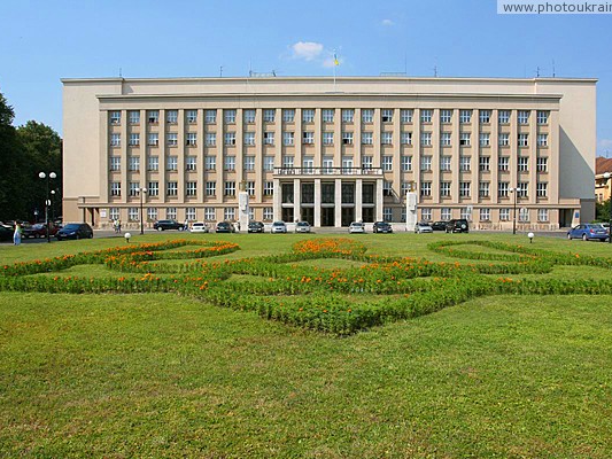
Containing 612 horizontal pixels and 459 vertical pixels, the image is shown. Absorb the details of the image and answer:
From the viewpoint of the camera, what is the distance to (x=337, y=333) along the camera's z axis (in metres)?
6.84

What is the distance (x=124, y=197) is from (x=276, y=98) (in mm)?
22967

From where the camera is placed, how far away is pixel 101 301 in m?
9.50

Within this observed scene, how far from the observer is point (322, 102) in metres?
60.8

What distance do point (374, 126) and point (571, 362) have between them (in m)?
57.2

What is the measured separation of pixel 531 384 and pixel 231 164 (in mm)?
58951

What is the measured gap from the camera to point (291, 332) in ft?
22.9

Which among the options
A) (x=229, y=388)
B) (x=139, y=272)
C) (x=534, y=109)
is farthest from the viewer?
(x=534, y=109)

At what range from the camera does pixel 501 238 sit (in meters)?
32.0

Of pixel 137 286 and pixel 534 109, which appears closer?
pixel 137 286

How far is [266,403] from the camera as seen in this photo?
14.7ft

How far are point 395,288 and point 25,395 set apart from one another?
24.6ft

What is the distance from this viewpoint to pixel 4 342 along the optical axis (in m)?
6.52

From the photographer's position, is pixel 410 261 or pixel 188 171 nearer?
pixel 410 261

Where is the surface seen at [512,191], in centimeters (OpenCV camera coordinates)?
(2617, -487, 6011)

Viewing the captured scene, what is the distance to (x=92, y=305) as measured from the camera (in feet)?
29.7

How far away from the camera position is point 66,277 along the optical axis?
506 inches

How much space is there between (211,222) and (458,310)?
2154 inches

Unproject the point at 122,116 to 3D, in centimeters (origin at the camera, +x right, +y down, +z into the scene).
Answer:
(-2321, -1431, 6142)

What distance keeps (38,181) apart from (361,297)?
7654 centimetres

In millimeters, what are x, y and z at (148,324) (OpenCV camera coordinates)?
(-2443, 1472, 7540)

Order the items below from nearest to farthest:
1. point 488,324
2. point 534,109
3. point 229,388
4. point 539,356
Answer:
1. point 229,388
2. point 539,356
3. point 488,324
4. point 534,109

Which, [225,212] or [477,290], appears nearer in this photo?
[477,290]
